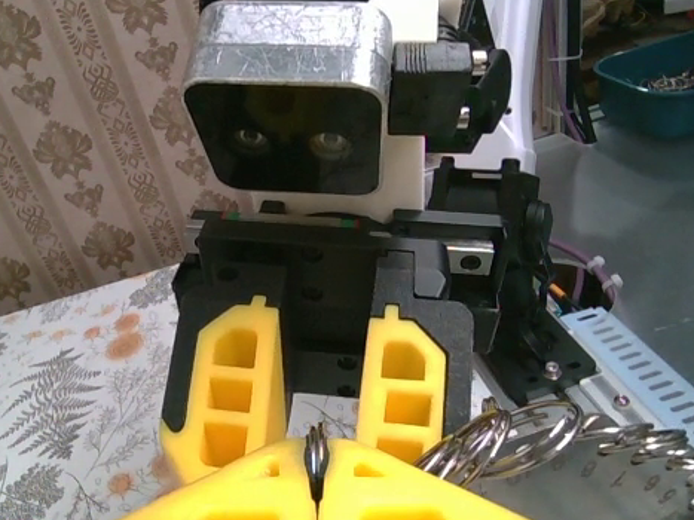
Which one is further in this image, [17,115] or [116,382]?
[17,115]

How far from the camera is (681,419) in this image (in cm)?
41.1

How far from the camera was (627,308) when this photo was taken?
0.509 metres

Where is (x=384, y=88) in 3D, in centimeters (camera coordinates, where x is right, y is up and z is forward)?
(0.7, 3.3, 11.2)

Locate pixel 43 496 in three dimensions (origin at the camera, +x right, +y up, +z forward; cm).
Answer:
(-24.2, -18.9, 44.3)

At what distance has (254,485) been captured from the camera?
0.075m

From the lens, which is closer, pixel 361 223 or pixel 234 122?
pixel 234 122

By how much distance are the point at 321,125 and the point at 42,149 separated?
0.640m

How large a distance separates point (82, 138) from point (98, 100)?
5.1 centimetres

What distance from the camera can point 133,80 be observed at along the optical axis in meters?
0.635

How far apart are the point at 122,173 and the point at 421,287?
618 mm

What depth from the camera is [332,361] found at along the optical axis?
0.188 meters

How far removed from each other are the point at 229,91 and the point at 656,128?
0.728 m

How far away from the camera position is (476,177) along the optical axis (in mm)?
425

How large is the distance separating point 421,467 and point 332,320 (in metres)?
0.065

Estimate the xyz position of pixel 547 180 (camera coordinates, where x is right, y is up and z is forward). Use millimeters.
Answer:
(238, 95, 706)

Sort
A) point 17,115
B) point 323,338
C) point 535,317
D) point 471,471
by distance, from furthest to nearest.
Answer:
point 17,115
point 535,317
point 323,338
point 471,471

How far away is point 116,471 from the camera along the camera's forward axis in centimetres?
45.3

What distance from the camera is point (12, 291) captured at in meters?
0.726

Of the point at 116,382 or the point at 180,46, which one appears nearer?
the point at 116,382

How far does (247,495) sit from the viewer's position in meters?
0.072

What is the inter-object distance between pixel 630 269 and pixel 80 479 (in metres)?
0.514

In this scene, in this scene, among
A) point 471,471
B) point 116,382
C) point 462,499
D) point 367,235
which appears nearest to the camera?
point 462,499
